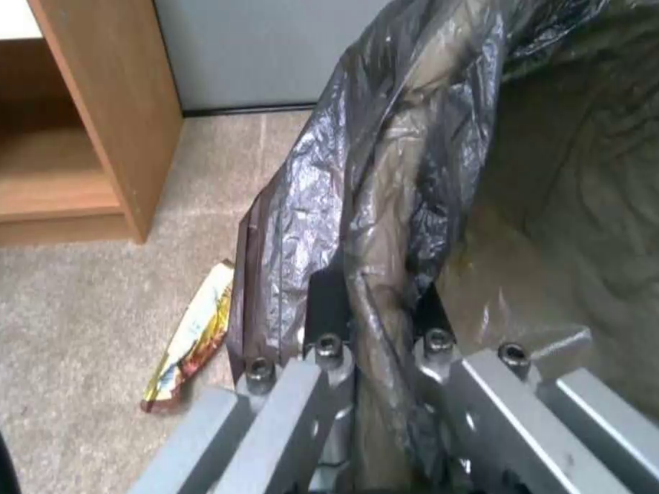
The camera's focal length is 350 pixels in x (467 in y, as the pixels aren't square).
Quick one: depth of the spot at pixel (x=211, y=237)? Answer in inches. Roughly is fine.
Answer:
26 inches
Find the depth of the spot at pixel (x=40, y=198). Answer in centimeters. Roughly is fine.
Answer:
62 centimeters
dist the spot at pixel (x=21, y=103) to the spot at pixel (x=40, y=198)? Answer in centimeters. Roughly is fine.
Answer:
30 centimeters
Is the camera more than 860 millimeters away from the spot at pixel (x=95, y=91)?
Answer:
No
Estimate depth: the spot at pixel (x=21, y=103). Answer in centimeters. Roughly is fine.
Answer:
79 centimeters
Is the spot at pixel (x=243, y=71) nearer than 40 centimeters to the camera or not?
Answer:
No
